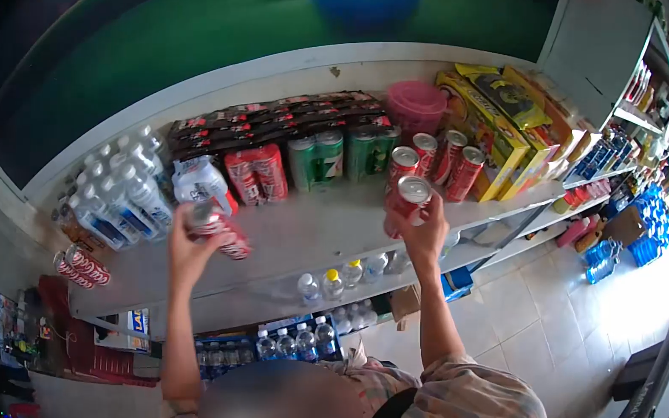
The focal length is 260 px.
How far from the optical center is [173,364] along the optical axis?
27.5cm

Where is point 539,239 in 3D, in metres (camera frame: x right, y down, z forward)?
(1.498, 0.180, 1.470)

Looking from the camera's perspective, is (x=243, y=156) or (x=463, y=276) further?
(x=463, y=276)

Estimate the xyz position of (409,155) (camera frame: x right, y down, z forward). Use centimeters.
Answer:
(14.5, -10.5, 48.4)

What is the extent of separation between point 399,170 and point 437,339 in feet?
1.035

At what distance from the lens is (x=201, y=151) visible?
0.470 metres

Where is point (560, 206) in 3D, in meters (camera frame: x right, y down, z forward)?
(1.456, -0.061, 1.216)

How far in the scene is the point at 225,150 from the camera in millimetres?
487

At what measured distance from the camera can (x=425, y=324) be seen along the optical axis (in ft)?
1.253

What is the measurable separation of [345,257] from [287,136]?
274 millimetres

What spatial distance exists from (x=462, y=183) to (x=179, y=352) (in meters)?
0.629

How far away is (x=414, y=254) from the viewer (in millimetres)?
395

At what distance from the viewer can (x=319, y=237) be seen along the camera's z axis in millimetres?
543

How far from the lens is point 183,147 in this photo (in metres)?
0.469

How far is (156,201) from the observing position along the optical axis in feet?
1.468

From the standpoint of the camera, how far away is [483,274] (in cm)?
148.3

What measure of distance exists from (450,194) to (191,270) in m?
0.560

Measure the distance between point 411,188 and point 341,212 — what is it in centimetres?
20.8

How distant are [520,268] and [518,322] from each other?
0.388m
